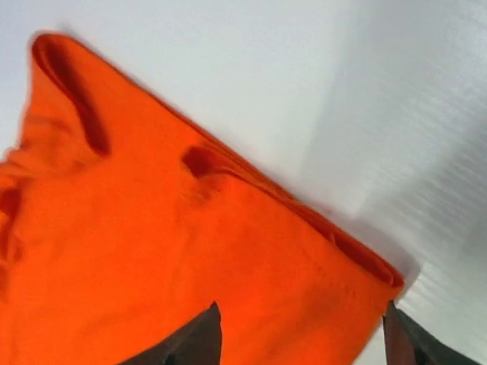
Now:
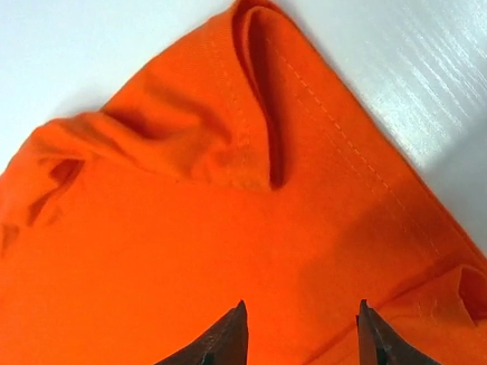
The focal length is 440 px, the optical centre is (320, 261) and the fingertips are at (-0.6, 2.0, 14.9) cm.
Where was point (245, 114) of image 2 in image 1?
[68, 111]
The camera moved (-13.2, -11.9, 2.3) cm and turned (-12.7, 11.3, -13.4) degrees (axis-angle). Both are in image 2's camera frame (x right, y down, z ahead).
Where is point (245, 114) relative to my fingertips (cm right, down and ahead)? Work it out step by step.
Match in image 1: (68, 111)
Lens distortion: small
With the camera's turn undone = (68, 111) rotated by (12.7, -11.3, 13.4) degrees = (-41, -130)
Parallax in x = -41 - 245 = -286 px
Pixels from centre = -41 - 320 = -361 px
Depth = (focal length * move right - pixels from centre * move ahead) / parallax = (440 * (-13.2) - (-361) * 2.3) / (-286) = (-5808 - (-830.3)) / (-286) = -4977.7 / (-286) = 17.4 cm
Right of the camera = (x - centre x) * depth / focal length = (245 - 320) * 17.4 / 440 = -3.0 cm
Down from the camera = (y - centre y) * depth / focal length = (114 - 261) * 17.4 / 440 = -5.8 cm
From the fingertips = (right, down, depth) - fingertips = (-3.0, -5.8, 17.4) - (-0.6, 2.0, 14.9) = (-2.4, -7.8, 2.5) cm
If I closed now, would that point be between the fingertips? no
